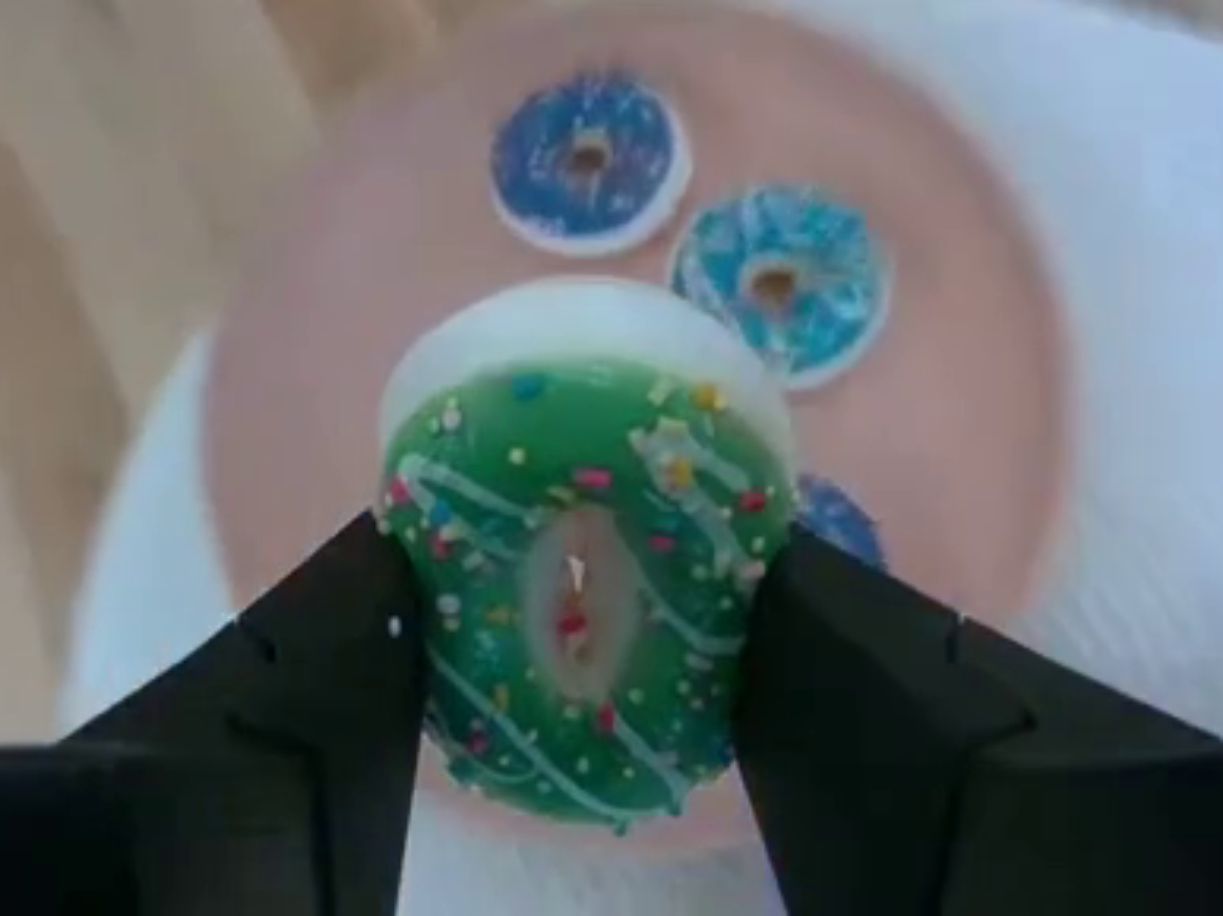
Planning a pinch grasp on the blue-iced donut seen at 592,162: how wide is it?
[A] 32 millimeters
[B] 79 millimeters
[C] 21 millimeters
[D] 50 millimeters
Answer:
D
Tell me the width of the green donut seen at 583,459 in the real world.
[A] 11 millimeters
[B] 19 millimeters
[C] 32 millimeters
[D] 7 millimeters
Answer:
C
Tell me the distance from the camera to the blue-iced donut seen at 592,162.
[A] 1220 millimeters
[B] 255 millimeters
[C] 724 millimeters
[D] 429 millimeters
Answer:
B
